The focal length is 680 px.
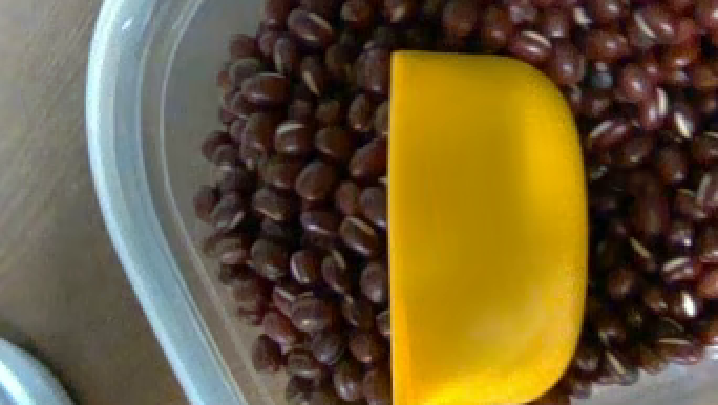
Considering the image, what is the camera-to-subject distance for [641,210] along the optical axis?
10.3 cm

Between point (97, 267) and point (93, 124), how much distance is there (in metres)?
0.17

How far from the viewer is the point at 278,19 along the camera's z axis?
0.422 feet

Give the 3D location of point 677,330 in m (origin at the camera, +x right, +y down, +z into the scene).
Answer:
(0.051, 0.020, 0.104)

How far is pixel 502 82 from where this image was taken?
0.10 metres

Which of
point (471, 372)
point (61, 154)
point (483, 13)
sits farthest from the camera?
point (61, 154)

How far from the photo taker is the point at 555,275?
0.306 feet

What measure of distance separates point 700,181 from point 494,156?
3.4cm

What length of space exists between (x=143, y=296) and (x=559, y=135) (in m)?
0.08

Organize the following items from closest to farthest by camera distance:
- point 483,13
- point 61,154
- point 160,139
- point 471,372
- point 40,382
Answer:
point 471,372 < point 483,13 < point 160,139 < point 61,154 < point 40,382

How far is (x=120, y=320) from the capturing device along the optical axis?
0.28 m

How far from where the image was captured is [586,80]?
10.7 centimetres

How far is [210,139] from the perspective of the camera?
0.458 ft

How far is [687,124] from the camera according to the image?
3.95 inches

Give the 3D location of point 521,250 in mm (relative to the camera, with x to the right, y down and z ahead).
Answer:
(23, 7, 93)

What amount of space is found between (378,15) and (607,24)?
0.04 meters

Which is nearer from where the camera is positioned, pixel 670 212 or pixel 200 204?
pixel 670 212

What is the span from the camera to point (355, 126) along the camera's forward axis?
11.9 centimetres

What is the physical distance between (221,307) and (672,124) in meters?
0.09

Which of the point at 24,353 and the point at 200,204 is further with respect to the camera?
the point at 24,353

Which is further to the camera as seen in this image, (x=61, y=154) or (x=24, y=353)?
(x=24, y=353)

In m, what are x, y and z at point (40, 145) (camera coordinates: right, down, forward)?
(-0.132, -0.023, 0.300)

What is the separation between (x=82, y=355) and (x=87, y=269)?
0.145 ft
